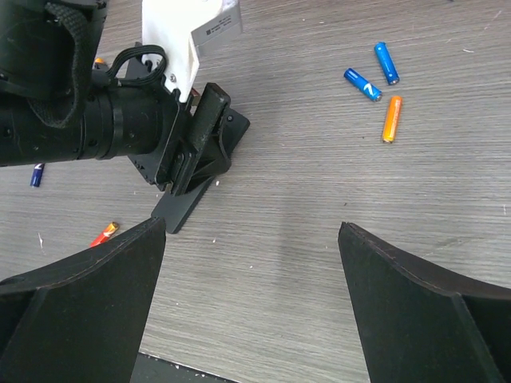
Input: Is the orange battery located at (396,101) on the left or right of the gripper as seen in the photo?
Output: right
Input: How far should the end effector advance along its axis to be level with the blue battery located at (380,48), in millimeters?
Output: 208 mm
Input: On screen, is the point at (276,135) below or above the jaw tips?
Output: above
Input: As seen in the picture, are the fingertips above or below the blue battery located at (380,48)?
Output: below
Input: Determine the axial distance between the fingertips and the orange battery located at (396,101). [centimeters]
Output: 15.7 cm
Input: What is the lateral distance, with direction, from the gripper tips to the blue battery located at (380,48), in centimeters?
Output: 11.8 cm right
